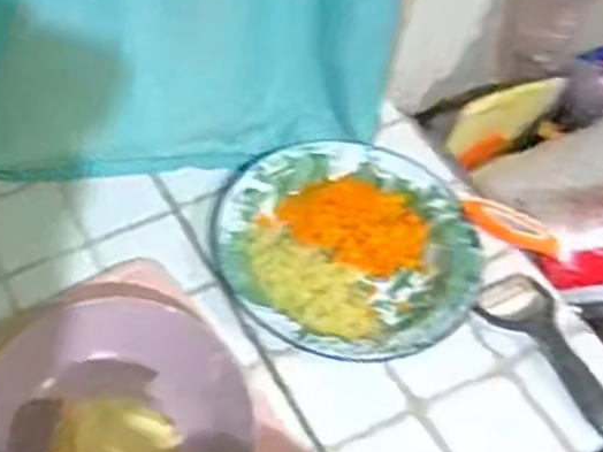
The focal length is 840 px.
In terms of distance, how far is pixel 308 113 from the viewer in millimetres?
755

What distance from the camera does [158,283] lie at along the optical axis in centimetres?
69.1

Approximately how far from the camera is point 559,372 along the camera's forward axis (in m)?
0.711

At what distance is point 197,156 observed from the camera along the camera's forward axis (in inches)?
30.09

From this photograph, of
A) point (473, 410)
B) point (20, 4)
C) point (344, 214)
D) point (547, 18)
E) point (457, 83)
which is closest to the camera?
point (20, 4)

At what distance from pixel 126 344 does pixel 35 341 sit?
0.069 metres

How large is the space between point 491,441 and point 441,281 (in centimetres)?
13.6

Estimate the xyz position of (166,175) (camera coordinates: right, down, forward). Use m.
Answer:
(-0.124, -0.047, 0.763)

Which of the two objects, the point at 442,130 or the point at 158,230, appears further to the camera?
the point at 442,130

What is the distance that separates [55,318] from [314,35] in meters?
0.305

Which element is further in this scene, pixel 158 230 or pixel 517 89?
pixel 517 89

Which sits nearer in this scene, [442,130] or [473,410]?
[473,410]

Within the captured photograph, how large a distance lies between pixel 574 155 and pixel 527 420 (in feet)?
0.934

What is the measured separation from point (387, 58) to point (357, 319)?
0.221 metres

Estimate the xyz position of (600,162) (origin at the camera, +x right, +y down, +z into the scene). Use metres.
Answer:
(0.264, -0.059, 0.830)

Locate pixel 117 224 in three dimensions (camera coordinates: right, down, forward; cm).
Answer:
(-16.2, -0.1, 73.0)

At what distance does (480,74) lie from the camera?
98.5cm

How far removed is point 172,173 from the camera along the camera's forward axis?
767 mm

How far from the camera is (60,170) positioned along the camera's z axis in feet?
2.391

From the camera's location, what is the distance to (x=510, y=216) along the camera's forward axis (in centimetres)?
76.5

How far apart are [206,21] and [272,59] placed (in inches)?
3.04

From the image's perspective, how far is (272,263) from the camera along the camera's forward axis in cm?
71.4

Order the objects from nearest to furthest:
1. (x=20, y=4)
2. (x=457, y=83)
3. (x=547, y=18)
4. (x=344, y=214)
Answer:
(x=20, y=4), (x=344, y=214), (x=547, y=18), (x=457, y=83)
